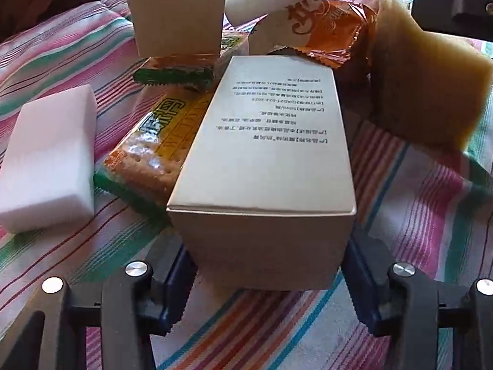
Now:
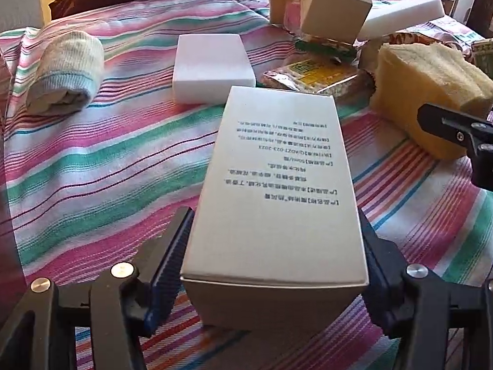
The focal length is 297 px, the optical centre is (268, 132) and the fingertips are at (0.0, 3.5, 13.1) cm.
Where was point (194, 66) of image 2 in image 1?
[24, 165]
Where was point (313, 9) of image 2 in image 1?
[136, 22]
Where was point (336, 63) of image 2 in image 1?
[194, 91]
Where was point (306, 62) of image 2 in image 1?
[164, 100]
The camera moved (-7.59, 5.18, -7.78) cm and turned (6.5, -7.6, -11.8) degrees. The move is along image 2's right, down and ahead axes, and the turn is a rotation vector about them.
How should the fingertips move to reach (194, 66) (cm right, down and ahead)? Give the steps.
Match in image 1: (24, 165)
Lens distortion: too large to triangulate
Depth ≈ 21.3 cm
Right of the camera ≈ -5.5 cm
Down from the camera ≈ -4.9 cm
Offset = (right, down, depth) - fingertips = (-5.5, -4.9, 21.3) - (0.0, 3.5, 13.1) = (-5.5, -8.4, 8.2) cm
Between the fingers? no
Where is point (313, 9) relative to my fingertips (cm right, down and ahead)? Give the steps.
Match in image 1: (136, 22)
Lens distortion: too large to triangulate
Depth ≈ 23.3 cm
Right of the camera ≈ 3.8 cm
Down from the camera ≈ -10.4 cm
Offset = (right, down, depth) - fingertips = (3.8, -10.4, 23.3) - (0.0, 3.5, 13.1) = (3.8, -13.9, 10.2) cm
Between the fingers? no
